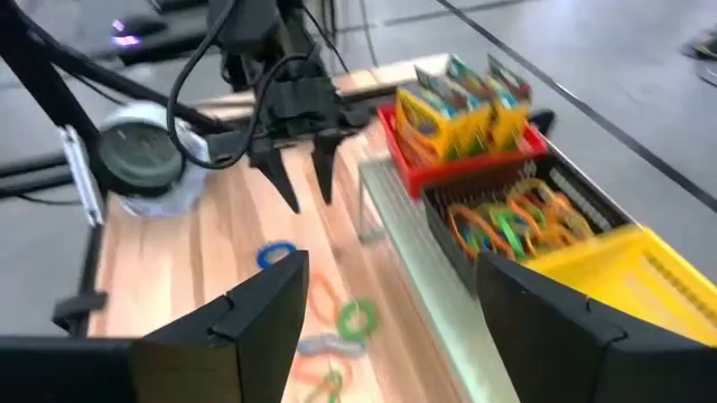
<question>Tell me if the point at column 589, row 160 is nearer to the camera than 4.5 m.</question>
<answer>Yep</answer>
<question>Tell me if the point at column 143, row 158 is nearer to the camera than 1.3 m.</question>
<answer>Yep</answer>
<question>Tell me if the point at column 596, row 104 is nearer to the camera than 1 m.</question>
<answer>Nope</answer>
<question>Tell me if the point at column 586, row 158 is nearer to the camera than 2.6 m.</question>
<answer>Yep</answer>
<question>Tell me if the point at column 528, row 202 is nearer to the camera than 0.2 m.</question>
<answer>Nope</answer>
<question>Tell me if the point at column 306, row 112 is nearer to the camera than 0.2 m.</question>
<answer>Nope</answer>
